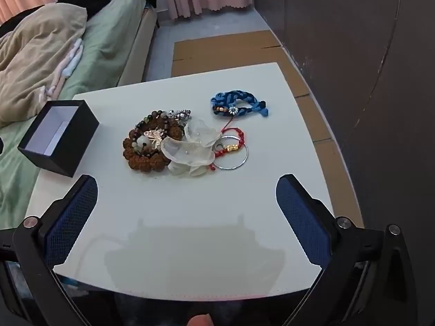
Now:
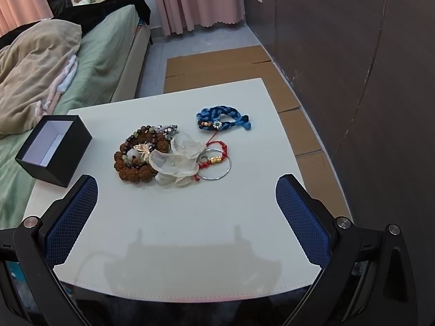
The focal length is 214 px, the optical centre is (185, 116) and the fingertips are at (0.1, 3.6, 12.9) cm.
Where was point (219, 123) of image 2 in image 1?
[235, 109]
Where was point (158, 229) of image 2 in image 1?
[168, 220]
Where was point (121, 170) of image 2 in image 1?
[131, 159]
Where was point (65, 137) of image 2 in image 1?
[70, 124]
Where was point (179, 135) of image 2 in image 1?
[193, 121]
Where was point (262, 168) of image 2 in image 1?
[279, 157]
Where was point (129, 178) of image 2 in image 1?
[139, 167]
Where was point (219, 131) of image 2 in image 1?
[235, 117]
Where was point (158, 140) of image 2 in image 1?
[171, 126]
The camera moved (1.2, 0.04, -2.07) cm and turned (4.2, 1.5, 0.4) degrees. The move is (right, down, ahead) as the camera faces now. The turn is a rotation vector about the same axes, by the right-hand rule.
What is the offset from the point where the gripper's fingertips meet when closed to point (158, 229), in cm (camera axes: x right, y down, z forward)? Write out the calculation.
In image 1: (168, 220)
Lens distortion: too large to triangulate
Depth ≈ 24.0 cm
Right of the camera ≈ -3.3 cm
Down from the camera ≈ 14.2 cm
Offset = (right, down, depth) − fingertips = (-3.3, 14.2, 24.0) − (0.1, 3.6, 12.9) = (-3.4, 10.6, 11.1) cm
If I closed now, would that point be between the fingertips? no
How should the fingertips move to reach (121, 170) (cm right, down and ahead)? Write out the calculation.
In image 1: (131, 159)
Lens distortion: small
Without the rotation = (131, 159) rotated by (-4.2, -1.5, -0.4) degrees = (124, 176)
Parallax in y = 176 − 170 = 6 px, too small to triangulate
Depth ≈ 29.9 cm
Right of the camera ≈ -9.4 cm
Down from the camera ≈ 8.0 cm
Offset = (right, down, depth) − fingertips = (-9.4, 8.0, 29.9) − (0.1, 3.6, 12.9) = (-9.5, 4.4, 17.0) cm
If I closed now, would that point be between the fingertips? no
